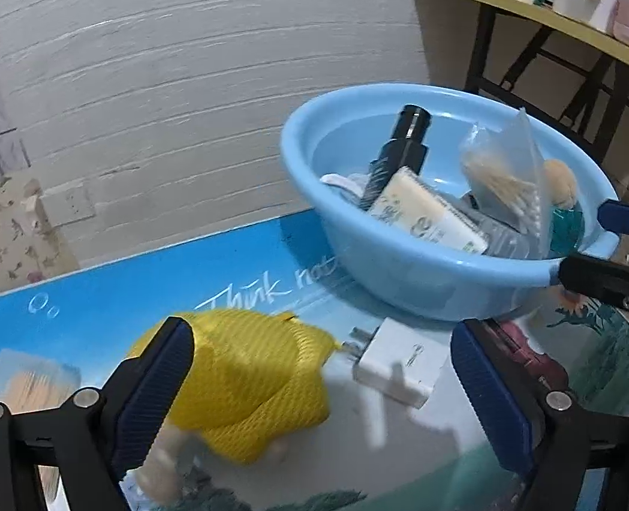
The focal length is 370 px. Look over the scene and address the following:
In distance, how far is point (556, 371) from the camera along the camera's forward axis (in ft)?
0.69

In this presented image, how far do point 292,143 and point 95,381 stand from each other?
0.21 m

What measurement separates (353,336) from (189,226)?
0.73 meters

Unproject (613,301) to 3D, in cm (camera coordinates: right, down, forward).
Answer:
(12.7, 2.3, 11.8)

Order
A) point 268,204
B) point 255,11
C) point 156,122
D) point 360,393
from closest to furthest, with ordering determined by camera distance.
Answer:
point 360,393 < point 255,11 < point 156,122 < point 268,204

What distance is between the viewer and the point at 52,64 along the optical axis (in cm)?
47.8

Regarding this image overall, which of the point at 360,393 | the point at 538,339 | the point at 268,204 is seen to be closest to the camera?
the point at 360,393

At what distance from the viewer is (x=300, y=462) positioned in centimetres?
17.8

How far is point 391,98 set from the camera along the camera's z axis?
32.2cm

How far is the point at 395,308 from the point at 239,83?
0.62 metres

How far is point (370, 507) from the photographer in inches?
6.24

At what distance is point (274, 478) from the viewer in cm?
17.0

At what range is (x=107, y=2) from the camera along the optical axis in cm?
45.4

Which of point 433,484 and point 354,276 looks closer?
point 433,484

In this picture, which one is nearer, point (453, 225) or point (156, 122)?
point (453, 225)

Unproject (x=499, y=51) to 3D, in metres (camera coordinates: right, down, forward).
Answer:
(0.493, -0.531, 0.776)

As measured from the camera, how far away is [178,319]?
106 millimetres

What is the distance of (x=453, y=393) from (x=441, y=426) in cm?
2.5

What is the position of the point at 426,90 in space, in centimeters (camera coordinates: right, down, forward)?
(11.1, -16.0, 32.4)

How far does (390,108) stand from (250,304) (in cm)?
22.2

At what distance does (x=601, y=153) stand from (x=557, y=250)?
559 mm

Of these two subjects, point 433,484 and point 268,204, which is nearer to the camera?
point 433,484

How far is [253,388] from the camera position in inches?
5.92
